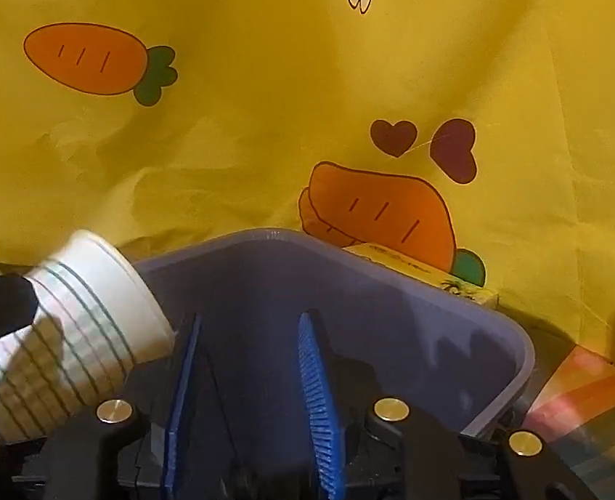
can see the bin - true
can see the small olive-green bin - false
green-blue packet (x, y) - not in the image
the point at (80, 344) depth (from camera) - 0.141m
